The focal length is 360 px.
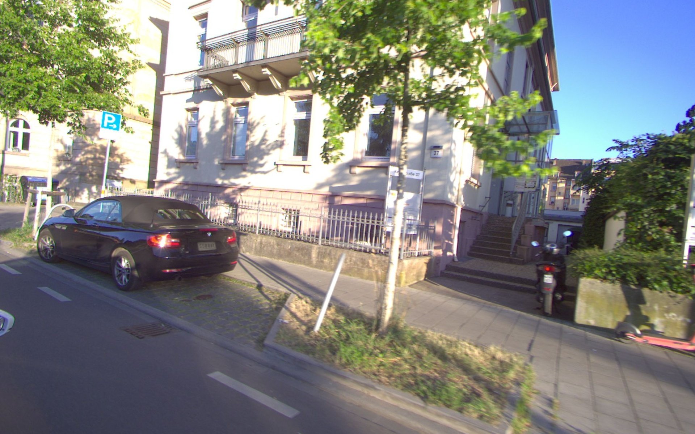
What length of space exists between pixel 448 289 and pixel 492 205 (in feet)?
27.4

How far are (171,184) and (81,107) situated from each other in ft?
19.8

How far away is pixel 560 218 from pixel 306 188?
152 feet

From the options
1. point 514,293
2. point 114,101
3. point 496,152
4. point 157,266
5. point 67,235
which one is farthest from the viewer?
point 114,101

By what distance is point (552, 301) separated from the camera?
229 inches

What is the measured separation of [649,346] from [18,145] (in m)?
29.9

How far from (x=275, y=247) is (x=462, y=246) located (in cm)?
559

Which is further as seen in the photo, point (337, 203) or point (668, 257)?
point (337, 203)

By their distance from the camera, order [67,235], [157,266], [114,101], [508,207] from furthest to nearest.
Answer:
[508,207] > [114,101] > [67,235] > [157,266]

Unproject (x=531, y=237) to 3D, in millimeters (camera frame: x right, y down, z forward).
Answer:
(5589, 313, 10968)

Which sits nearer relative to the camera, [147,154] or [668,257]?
[668,257]

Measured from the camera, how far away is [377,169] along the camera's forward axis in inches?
385

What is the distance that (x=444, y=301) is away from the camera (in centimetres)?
640

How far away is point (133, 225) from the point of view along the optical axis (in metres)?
5.61

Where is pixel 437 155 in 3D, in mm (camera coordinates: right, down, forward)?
(2184, -1699, 8821)

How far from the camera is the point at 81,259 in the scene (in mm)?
6103

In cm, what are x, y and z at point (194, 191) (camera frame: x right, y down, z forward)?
(-609, -132, 1412)

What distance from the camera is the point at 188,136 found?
48.6ft

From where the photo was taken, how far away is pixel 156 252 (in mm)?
5211

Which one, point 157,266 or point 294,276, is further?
point 294,276

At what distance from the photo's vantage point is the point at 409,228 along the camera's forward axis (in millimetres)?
8425

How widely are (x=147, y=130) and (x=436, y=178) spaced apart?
779 inches

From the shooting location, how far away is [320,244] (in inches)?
331
